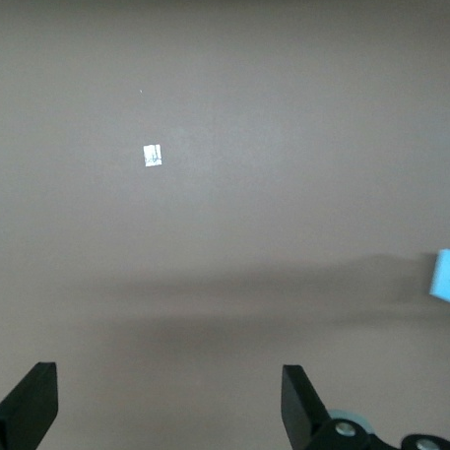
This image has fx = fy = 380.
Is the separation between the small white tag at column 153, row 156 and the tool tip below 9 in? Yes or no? No
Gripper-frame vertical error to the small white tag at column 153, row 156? Up: 5.1 in
